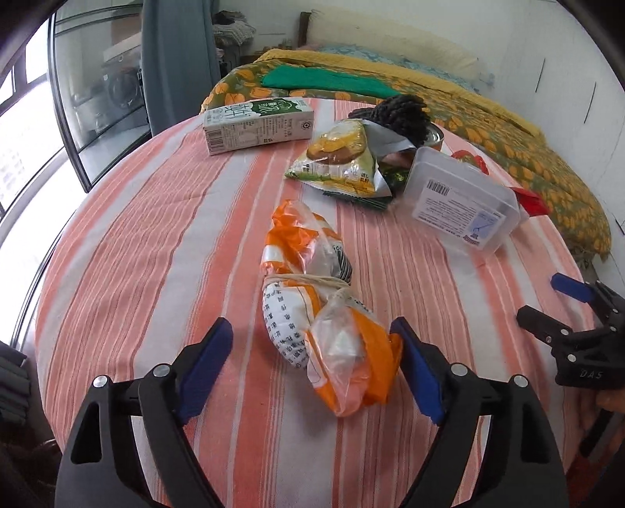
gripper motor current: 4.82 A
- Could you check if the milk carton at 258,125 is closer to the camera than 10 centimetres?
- No.
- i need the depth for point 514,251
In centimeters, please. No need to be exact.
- 18 centimetres or so.
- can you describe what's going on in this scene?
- a gripper is reaching over a striped cloth towards a tied plastic package, with a carton, a snack packet and a clear plastic tub further back. behind them is a bed with a floral cover, and there are windows on the left. part of another gripper shows on the right.
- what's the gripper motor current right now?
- the gripper motor current is 4.82 A.
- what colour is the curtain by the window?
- the curtain is a greyish blue.
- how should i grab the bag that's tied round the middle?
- gently, around its middle
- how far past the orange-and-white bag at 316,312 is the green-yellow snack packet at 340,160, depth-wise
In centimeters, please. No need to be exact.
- 8 centimetres farther.
